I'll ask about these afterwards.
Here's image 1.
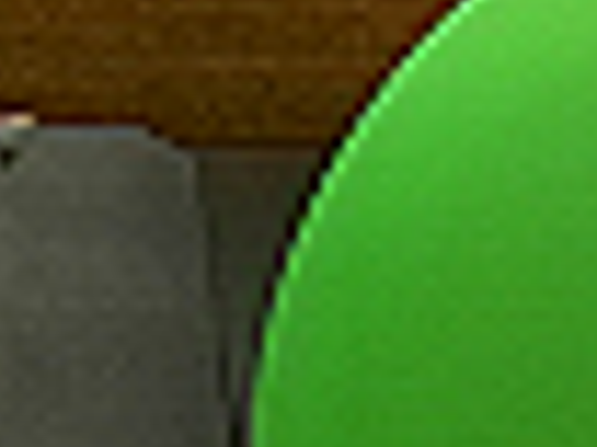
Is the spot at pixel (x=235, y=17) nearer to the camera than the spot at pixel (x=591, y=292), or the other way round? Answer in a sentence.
Of the two, the spot at pixel (x=591, y=292) and the spot at pixel (x=235, y=17), the one nearest the camera is the spot at pixel (x=591, y=292).
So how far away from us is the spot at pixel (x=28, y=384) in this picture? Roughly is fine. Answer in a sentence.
Relative to the camera, the spot at pixel (x=28, y=384) sits at a depth of 44 centimeters.
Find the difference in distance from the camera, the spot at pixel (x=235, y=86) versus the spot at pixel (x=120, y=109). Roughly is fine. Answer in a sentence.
The distance from the camera to the spot at pixel (x=235, y=86) exceeds that to the spot at pixel (x=120, y=109) by 16 centimeters.
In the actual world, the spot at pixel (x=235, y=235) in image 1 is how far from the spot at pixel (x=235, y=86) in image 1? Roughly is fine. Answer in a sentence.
Going straight from the spot at pixel (x=235, y=235) in image 1 to the spot at pixel (x=235, y=86) in image 1 covers 22 centimeters.
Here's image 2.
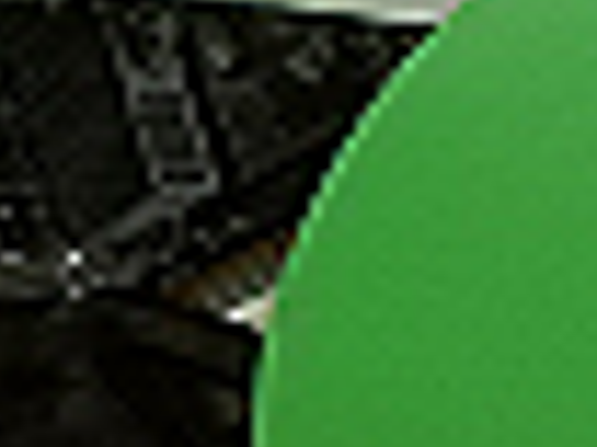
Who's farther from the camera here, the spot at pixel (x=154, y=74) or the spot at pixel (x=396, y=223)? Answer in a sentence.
Of the two, the spot at pixel (x=154, y=74) and the spot at pixel (x=396, y=223), the farther is the spot at pixel (x=154, y=74).
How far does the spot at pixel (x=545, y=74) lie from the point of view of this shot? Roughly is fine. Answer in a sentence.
The spot at pixel (x=545, y=74) has a depth from the camera of 11 centimeters.
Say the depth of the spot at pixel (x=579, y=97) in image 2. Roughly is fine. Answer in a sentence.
The estimated depth of the spot at pixel (x=579, y=97) in image 2 from the camera is 10 centimeters.
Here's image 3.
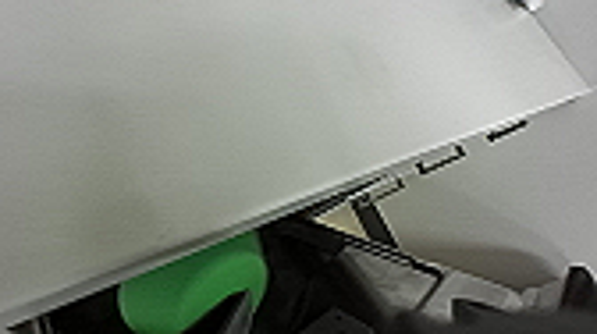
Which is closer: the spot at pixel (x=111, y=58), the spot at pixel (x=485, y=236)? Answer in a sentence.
Checking the spot at pixel (x=111, y=58) against the spot at pixel (x=485, y=236), the one with less depth is the spot at pixel (x=111, y=58).
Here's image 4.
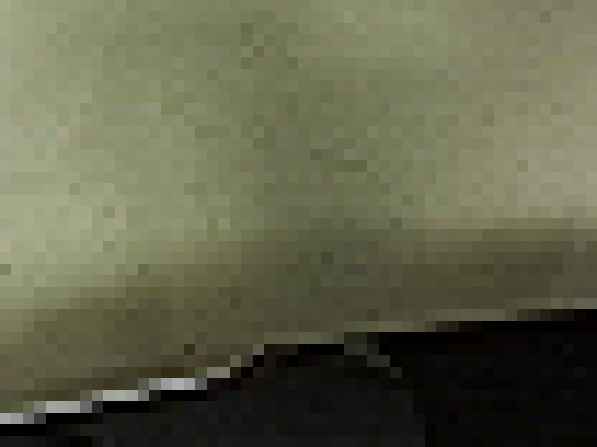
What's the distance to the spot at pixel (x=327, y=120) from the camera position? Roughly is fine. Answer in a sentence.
The z-distance from the camera to the spot at pixel (x=327, y=120) is 80 centimeters.
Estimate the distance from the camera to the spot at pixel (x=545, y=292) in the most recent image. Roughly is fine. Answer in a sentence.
Seen from the camera, the spot at pixel (x=545, y=292) in the most recent image lies at a depth of 82 centimeters.
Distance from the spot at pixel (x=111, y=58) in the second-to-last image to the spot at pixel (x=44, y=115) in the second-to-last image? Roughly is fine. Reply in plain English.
Straight-line distance, the spot at pixel (x=44, y=115) in the second-to-last image to the spot at pixel (x=111, y=58) in the second-to-last image: 5 centimeters.
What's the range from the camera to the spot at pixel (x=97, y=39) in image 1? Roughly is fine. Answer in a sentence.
Judging by eye, the spot at pixel (x=97, y=39) in image 1 is 65 centimeters from the camera.
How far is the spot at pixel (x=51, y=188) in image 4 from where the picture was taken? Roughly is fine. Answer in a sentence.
The depth of the spot at pixel (x=51, y=188) in image 4 is 72 centimeters.
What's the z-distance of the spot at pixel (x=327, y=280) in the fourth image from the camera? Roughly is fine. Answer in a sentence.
From where the picture was taken, the spot at pixel (x=327, y=280) in the fourth image is about 77 centimeters away.
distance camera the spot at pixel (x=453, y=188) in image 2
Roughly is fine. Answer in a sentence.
The camera is separated from the spot at pixel (x=453, y=188) in image 2 by 11 centimeters.
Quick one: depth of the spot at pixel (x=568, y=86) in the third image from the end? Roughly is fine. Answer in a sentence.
Judging by eye, the spot at pixel (x=568, y=86) in the third image from the end is 10 centimeters from the camera.
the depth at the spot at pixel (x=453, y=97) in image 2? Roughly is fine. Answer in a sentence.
The depth of the spot at pixel (x=453, y=97) in image 2 is 12 centimeters.
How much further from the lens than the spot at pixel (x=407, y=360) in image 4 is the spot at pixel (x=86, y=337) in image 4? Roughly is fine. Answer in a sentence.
Subtracting the depth of the spot at pixel (x=407, y=360) in image 4 from that of the spot at pixel (x=86, y=337) in image 4 gives 18 centimeters.
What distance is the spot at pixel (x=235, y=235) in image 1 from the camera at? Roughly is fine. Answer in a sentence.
The distance from the camera to the spot at pixel (x=235, y=235) in image 1 comes out to 58 centimeters.
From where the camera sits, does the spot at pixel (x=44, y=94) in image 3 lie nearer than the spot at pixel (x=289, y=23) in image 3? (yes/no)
Yes.
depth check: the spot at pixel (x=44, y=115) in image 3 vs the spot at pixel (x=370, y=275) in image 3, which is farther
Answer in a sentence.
From the camera's viewpoint, the farther of the spot at pixel (x=44, y=115) in image 3 and the spot at pixel (x=370, y=275) in image 3 is the spot at pixel (x=370, y=275) in image 3.
